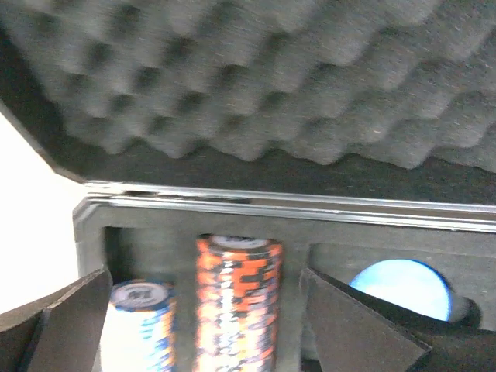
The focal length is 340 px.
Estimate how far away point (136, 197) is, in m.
0.166
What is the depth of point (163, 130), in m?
0.145
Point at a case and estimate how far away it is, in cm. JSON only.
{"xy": [358, 211], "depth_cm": 14.7}
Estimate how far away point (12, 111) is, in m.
0.127
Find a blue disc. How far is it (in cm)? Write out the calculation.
Location: (399, 280)
Edges: (367, 268), (451, 300)
Apparent span = √((451 - 367)² + (300 - 268)²) = 90 px
Real span ≈ 4.1 cm
Depth = focal length × real span / apparent span = 340 × 4.1 / 90 = 15.5 cm
